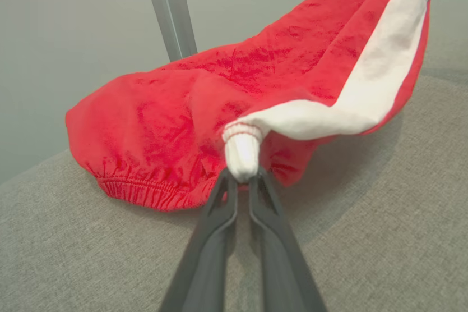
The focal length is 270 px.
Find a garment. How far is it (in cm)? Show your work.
Location: (145, 134)
Endpoints: (97, 181), (427, 25)
Size in pixels = √((427 − 97)² + (181 − 25)²) = 365 px
Real size ≈ 25.0 cm
Depth = focal length × real size ÷ size in pixels = 270 × 25.0 ÷ 365 = 18.5 cm
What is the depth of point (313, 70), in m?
0.191
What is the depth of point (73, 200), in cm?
21.7
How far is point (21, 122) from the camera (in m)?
0.487
